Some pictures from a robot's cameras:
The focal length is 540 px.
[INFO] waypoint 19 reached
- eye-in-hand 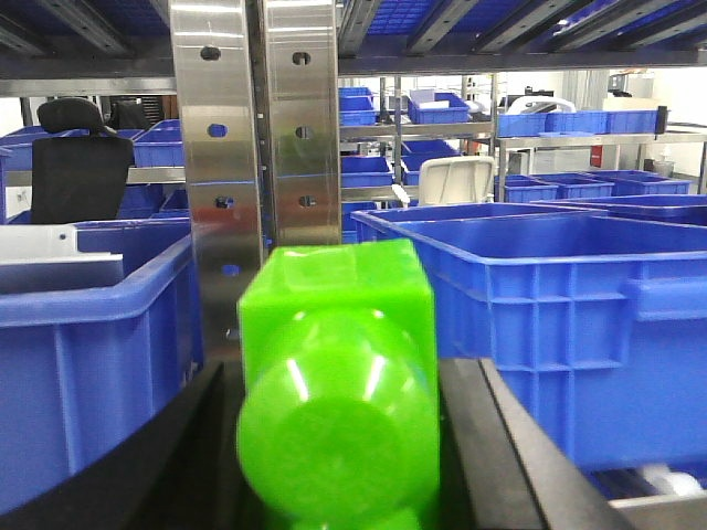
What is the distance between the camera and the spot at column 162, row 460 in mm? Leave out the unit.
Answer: 78
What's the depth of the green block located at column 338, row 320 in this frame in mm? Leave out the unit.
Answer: 88
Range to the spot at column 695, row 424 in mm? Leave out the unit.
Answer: 405
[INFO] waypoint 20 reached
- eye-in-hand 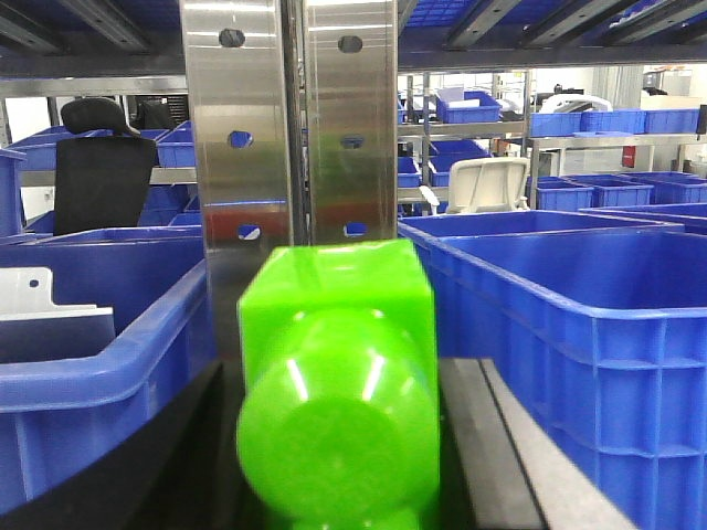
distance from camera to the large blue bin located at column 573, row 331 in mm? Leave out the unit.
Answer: 305
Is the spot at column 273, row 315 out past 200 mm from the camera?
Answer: no
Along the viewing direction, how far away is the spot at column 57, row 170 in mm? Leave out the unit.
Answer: 2143
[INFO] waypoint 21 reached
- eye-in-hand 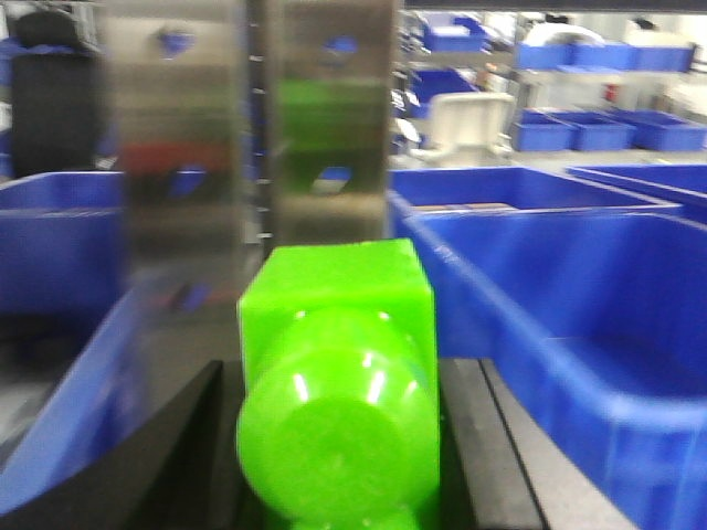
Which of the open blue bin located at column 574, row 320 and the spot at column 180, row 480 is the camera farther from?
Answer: open blue bin located at column 574, row 320
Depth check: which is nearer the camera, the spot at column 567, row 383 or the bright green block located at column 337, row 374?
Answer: bright green block located at column 337, row 374
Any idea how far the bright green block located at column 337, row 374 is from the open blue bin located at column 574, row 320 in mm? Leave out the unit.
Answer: 678
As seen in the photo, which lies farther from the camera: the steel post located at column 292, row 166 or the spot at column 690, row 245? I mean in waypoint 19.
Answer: spot at column 690, row 245
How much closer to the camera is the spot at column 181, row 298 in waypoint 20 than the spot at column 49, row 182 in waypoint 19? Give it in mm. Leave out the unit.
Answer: 2232
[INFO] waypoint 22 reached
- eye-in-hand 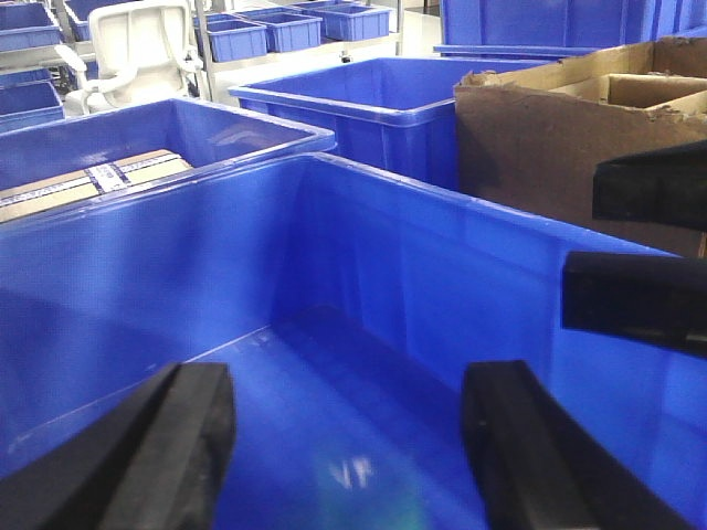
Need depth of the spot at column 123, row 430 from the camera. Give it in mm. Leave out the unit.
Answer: 88
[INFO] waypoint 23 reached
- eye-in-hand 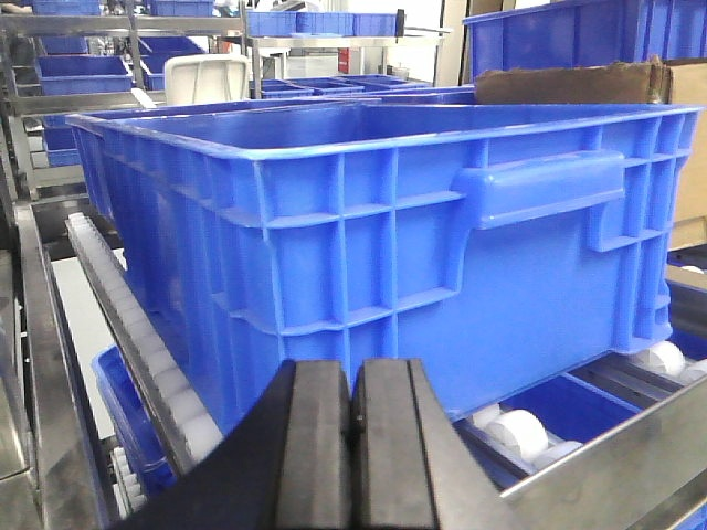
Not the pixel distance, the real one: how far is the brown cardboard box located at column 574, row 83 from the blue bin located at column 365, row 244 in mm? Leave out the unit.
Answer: 482
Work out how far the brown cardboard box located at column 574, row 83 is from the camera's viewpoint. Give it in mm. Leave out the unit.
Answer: 613
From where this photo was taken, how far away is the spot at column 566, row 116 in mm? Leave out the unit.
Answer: 449
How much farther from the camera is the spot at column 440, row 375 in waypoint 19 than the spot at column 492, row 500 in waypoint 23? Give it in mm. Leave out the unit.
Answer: 29
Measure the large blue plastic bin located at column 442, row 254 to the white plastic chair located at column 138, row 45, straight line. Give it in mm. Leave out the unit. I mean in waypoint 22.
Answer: 1917
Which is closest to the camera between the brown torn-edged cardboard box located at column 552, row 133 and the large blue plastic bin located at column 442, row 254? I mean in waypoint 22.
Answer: large blue plastic bin
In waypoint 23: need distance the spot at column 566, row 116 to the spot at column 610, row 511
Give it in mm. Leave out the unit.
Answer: 300
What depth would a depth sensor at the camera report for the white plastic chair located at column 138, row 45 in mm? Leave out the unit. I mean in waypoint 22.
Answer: 1981
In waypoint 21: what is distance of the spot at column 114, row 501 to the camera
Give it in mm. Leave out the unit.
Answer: 71
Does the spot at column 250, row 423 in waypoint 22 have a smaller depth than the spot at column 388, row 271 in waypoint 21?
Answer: no
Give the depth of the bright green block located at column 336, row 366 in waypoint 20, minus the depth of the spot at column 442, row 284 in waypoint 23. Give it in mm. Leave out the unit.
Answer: -192
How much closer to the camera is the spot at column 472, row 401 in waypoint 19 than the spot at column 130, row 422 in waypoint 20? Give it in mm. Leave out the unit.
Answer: 131
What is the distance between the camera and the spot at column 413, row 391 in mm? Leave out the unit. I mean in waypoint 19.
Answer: 81
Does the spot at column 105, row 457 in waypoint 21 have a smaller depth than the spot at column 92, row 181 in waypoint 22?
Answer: yes
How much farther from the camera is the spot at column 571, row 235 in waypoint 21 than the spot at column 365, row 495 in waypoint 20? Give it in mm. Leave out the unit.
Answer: 571
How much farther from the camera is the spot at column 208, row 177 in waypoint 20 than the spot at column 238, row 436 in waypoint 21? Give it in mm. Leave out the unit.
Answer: 188
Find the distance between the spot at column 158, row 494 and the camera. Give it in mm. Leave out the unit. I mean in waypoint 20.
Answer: 76
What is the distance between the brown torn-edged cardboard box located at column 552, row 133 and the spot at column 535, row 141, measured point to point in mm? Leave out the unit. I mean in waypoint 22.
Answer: 24
